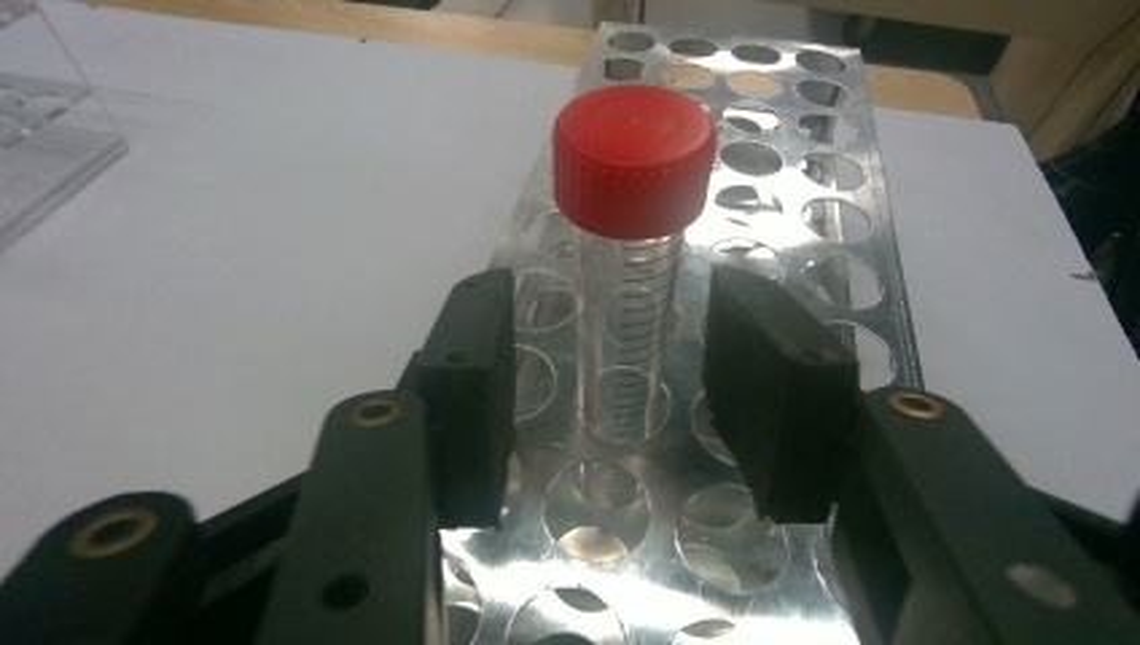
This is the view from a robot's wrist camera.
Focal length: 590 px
Question: Edge to edge, how wide is the red cap? (Unit: inches)
Answer: 0.8

Question: distance camera the red cap
(Unit: inches)
Answer: 2.8

